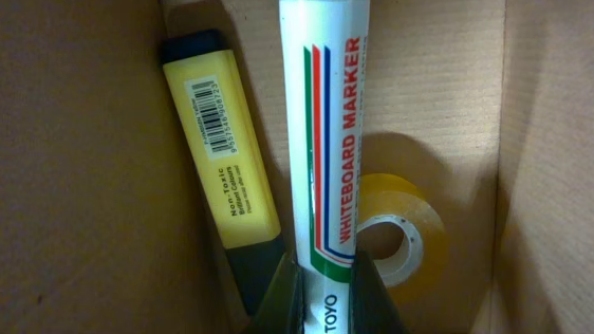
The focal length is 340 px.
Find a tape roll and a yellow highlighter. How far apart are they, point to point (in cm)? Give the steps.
Tape roll: pixel (391, 201), depth: about 13.7 cm
Yellow highlighter: pixel (197, 54), depth: about 12.1 cm
Offset in the image plane: about 9.0 cm
Depth offset = 13.7 - 12.1 = 1.6 cm
Total distance = sqrt(offset in the image plane^2 + depth offset^2) = sqrt(9.0^2 + 1.6^2) = 9.1 cm
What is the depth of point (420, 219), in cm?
14.0
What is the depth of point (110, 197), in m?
0.09
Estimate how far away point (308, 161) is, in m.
0.07
